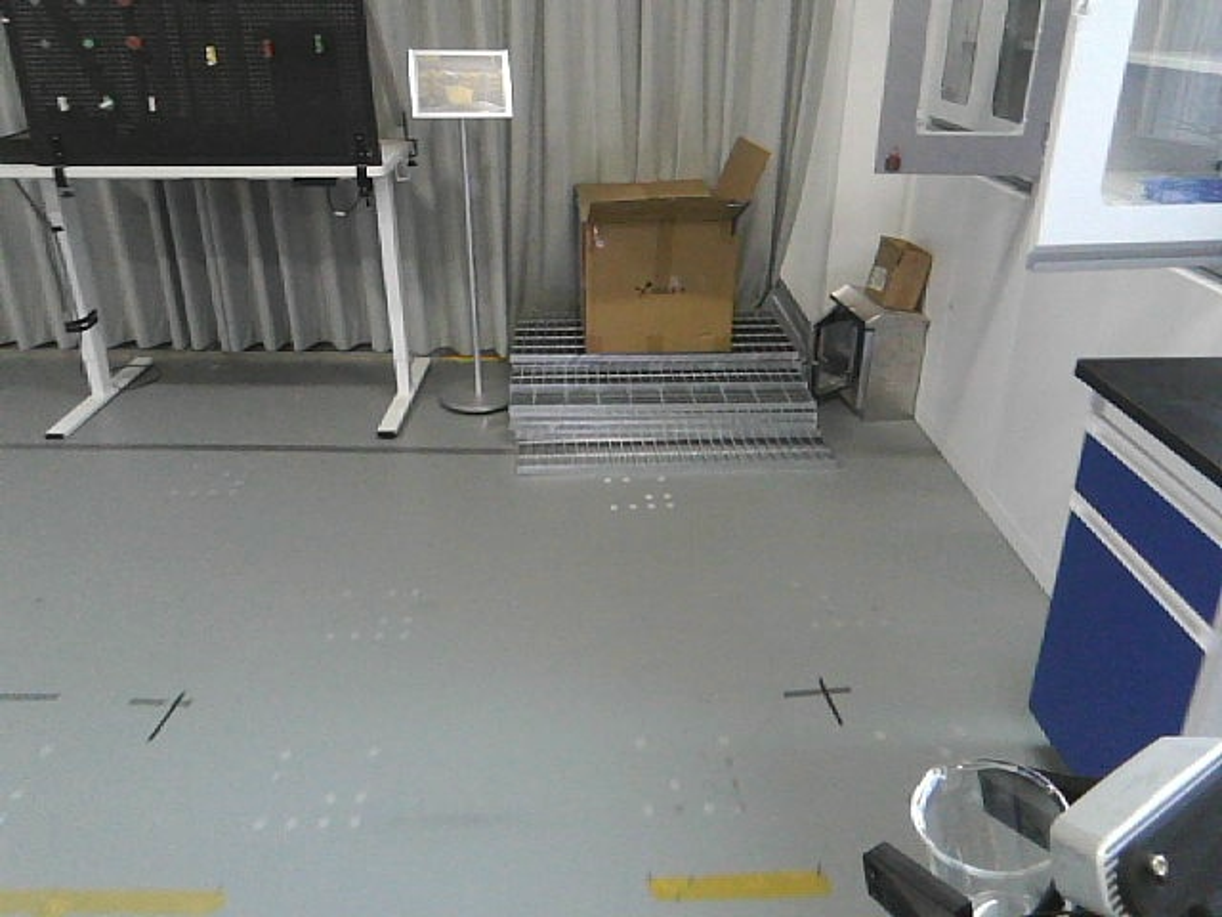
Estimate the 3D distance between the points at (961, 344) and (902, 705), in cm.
118.3
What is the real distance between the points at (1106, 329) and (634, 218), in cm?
148.8
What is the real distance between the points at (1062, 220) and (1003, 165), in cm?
90.1
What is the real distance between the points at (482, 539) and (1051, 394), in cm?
146.2
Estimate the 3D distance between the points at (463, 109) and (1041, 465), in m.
1.952
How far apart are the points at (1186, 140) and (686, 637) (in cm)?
164.7
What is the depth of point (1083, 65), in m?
1.393
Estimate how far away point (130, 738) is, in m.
1.854
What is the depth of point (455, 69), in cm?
294.6
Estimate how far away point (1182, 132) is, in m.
2.213
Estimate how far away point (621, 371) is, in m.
3.093
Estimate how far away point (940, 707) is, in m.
1.900
